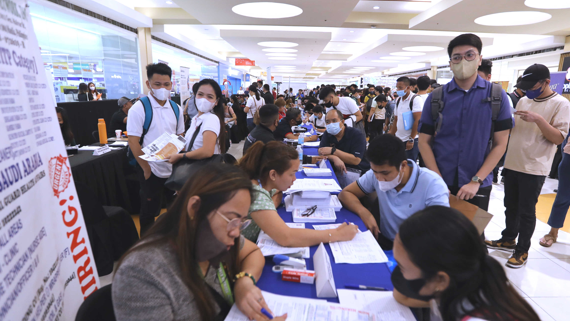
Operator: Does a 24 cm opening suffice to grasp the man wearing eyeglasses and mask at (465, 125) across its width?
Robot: No
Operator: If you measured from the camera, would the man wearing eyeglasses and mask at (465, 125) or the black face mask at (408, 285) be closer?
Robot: It's the black face mask.
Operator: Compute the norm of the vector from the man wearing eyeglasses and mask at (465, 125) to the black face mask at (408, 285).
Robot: That's roughly 1.412 m.
